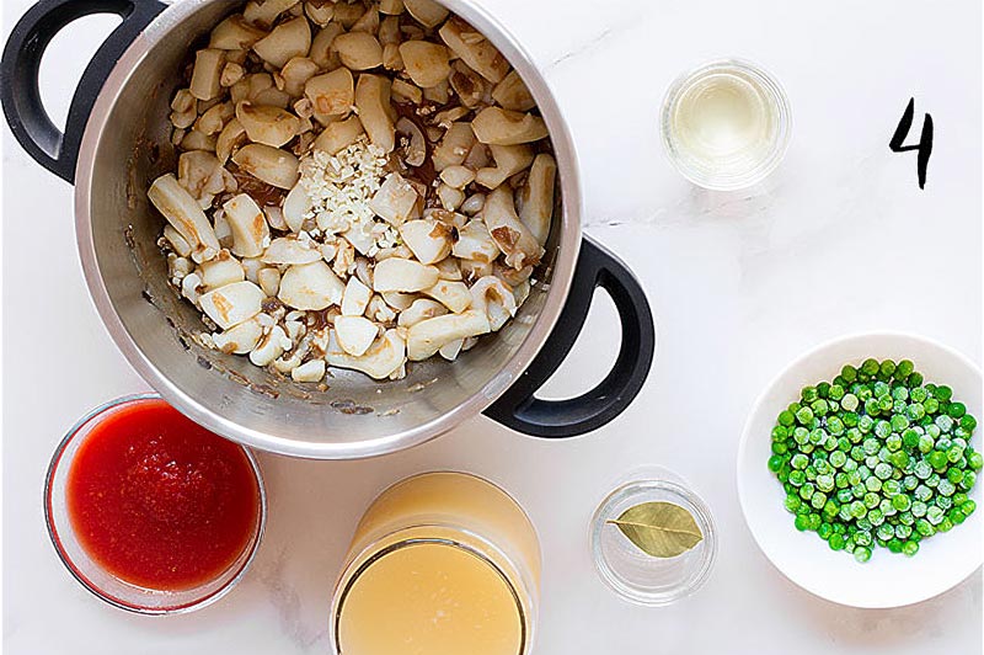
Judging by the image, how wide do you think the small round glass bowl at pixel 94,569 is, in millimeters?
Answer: 100 mm
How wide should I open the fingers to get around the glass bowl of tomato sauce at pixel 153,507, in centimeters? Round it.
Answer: 10 cm
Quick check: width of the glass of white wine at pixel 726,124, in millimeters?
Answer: 62 mm
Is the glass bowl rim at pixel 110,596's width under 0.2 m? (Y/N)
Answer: Y
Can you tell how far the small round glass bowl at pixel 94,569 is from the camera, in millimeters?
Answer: 902 mm
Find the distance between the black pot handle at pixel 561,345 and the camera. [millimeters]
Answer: 797 mm
